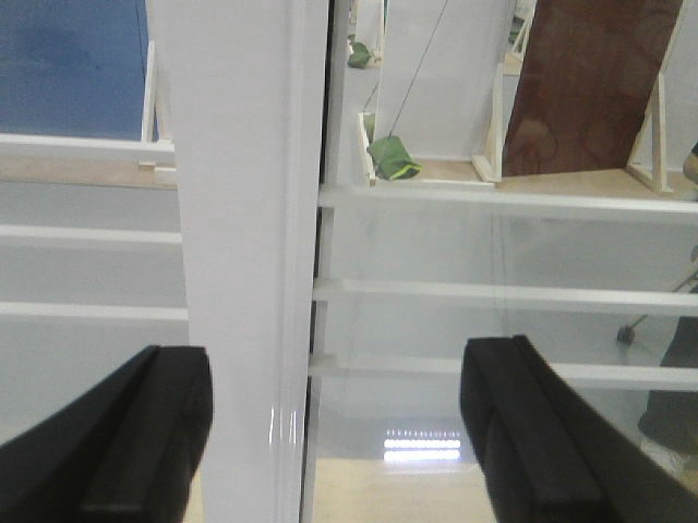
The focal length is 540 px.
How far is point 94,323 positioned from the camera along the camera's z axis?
0.389 metres

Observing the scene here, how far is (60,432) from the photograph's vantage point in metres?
0.080

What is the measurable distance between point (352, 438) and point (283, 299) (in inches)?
6.39

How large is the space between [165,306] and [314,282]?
12.2 cm

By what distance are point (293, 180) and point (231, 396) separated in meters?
0.165

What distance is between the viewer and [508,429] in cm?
8.5

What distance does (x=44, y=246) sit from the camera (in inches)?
13.52

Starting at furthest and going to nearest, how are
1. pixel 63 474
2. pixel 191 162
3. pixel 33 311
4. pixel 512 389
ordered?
pixel 33 311 > pixel 191 162 > pixel 512 389 > pixel 63 474

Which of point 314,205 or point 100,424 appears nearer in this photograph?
point 100,424

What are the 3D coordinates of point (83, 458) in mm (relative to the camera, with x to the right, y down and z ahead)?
(-35, 31, 76)

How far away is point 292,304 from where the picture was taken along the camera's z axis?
1.123ft

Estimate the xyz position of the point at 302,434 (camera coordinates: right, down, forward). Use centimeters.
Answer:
(-2.4, 14.5, 39.7)

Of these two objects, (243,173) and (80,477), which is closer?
(80,477)

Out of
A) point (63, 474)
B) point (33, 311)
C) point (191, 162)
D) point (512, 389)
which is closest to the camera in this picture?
point (63, 474)

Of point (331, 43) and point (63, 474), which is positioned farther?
point (331, 43)

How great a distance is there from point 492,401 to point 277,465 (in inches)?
13.63

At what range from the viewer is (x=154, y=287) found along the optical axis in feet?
1.235

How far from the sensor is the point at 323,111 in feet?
0.967

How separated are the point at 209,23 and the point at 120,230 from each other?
163 millimetres

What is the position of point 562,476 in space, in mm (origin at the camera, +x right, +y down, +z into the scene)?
(31, 33, 74)

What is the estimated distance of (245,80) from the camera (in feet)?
0.903

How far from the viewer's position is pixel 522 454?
8.0cm

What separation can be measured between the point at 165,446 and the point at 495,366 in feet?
0.192
